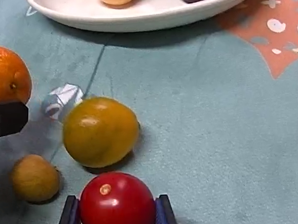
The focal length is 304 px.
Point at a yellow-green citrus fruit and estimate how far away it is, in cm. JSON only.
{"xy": [100, 130], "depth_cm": 15.7}
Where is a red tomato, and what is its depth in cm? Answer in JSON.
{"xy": [118, 208], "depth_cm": 10.8}
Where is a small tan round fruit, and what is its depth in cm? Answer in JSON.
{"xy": [35, 177], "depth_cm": 16.2}
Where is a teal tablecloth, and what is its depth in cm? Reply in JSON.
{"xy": [295, 151], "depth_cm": 15.2}
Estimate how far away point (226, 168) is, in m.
0.158
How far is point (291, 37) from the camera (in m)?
0.207
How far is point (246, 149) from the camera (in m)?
0.162
